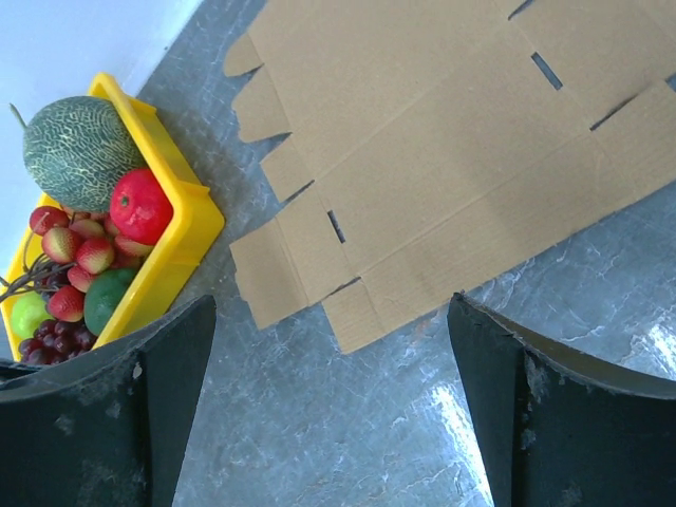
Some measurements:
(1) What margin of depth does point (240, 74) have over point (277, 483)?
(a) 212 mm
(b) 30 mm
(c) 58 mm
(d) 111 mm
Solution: (c)
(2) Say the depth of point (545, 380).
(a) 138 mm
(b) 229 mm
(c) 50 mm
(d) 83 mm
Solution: (d)
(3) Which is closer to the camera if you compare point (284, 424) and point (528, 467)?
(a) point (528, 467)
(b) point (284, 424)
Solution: (a)
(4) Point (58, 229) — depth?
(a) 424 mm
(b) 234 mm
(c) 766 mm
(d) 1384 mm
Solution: (a)
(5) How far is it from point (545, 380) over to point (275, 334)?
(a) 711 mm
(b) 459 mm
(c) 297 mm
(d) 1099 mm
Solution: (c)
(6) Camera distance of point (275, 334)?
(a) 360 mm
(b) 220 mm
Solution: (a)
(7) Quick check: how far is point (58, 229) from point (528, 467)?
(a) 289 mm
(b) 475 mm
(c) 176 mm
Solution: (b)
